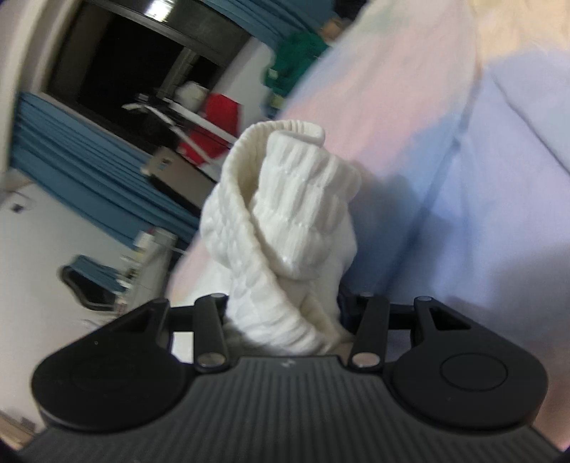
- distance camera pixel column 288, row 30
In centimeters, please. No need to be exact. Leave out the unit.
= 132
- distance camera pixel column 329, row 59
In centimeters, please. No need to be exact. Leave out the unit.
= 47
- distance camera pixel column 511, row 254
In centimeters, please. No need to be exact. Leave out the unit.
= 12
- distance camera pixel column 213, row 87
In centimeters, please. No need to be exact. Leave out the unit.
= 161
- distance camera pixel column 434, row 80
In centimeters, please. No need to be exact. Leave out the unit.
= 23
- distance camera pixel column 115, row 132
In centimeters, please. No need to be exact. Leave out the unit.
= 173
